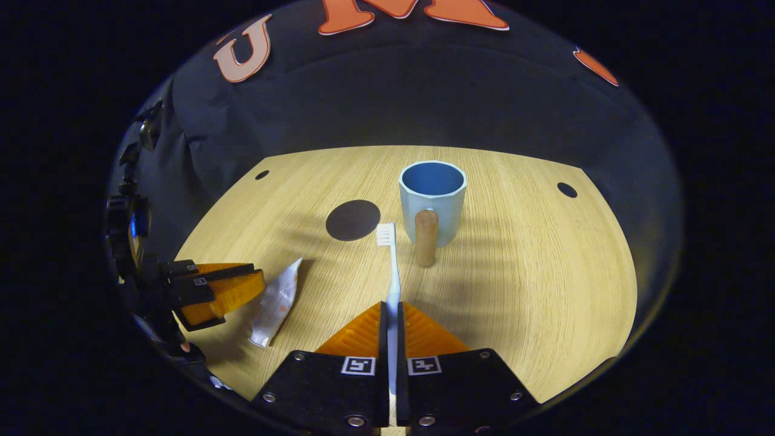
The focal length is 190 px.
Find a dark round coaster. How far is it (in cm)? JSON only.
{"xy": [352, 220], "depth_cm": 34.3}
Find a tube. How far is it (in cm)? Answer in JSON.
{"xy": [277, 303], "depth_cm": 22.3}
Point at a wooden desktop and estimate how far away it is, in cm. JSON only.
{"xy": [532, 284], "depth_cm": 20.5}
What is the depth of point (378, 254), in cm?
28.2
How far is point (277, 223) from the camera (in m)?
0.37
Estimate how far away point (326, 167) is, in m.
0.50
